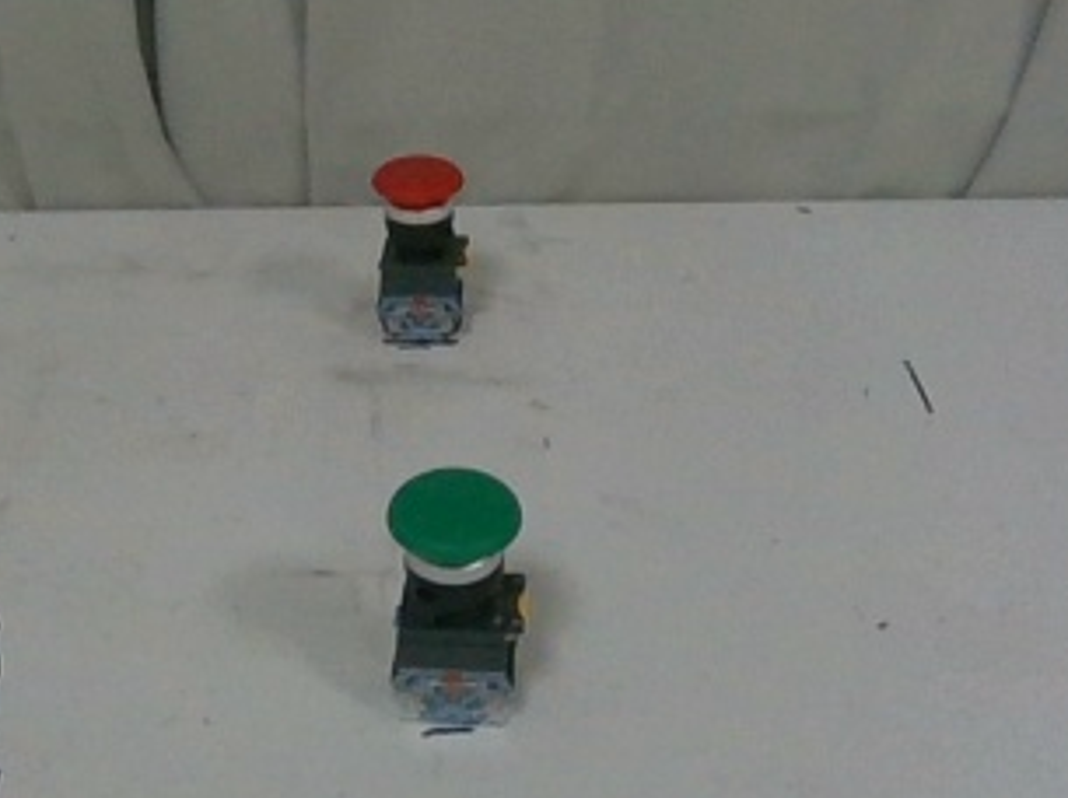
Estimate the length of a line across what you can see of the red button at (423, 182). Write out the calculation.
Real size ≈ 3.8 cm
Edges: (372, 182), (463, 182)
Apparent size = 463 - 372 = 91 px
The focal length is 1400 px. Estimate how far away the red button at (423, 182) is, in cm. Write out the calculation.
Depth = focal length × real size / apparent size = 1400 × 3.8 / 91 = 58.5 cm
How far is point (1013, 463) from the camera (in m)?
0.531
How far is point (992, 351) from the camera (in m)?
0.596
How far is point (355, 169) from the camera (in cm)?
70.3
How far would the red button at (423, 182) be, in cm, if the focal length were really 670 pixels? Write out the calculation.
Depth = focal length × real size / apparent size = 670 × 3.8 / 91 = 28.0 cm
